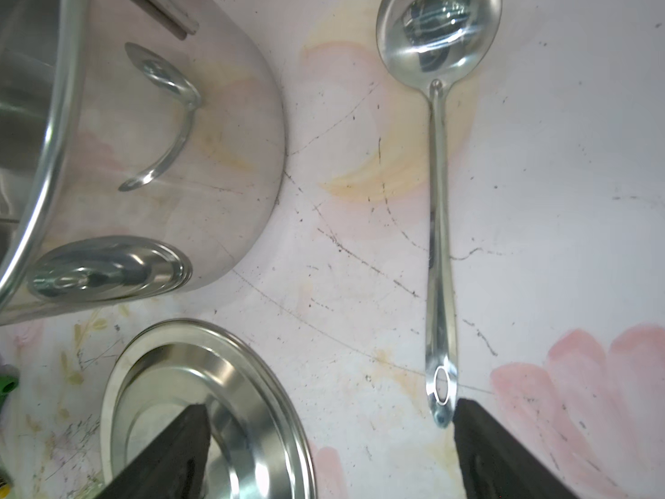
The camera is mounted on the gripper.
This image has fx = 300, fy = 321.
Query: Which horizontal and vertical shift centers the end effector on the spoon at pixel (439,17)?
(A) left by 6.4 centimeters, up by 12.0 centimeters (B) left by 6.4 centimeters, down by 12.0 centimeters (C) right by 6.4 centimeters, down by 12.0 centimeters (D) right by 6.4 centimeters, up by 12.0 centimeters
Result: D
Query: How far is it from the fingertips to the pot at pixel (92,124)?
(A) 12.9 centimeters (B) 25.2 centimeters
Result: A
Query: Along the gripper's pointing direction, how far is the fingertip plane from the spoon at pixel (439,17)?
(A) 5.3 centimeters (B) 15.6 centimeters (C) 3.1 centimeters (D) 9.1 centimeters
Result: B
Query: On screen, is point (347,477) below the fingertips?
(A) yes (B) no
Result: A
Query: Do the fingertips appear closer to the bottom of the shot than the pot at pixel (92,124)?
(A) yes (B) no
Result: A
